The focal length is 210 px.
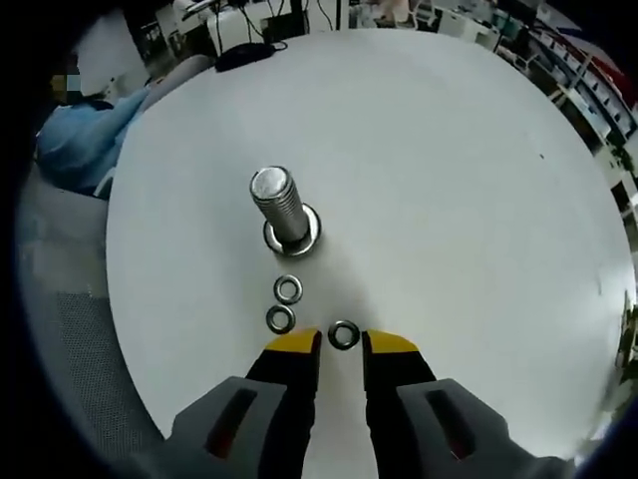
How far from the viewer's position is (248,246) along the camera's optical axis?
138mm

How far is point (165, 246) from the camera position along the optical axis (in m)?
0.14

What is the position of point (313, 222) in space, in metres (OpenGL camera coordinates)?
(-0.012, 0.011, -0.127)

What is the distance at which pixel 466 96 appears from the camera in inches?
8.27

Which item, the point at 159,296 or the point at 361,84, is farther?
the point at 361,84

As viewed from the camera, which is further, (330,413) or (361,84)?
(361,84)

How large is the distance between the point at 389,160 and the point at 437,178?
1.69 inches

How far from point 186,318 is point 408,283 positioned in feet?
0.52

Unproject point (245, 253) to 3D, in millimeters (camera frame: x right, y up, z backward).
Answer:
(-61, -10, -136)

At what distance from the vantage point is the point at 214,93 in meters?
0.21

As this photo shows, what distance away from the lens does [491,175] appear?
0.16 m

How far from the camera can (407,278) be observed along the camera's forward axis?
5.12 inches

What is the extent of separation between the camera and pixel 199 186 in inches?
6.17

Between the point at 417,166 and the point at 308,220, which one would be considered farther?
the point at 417,166

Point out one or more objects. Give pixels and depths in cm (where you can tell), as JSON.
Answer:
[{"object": "threaded steel stud", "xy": [278, 209], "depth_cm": 8.6}, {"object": "grey mesh chair", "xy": [70, 329]}, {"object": "white table", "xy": [449, 180], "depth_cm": 15.6}]

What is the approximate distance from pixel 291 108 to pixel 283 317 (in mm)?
197

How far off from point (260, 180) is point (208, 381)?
14.1 cm

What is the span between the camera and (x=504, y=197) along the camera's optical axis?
152 millimetres
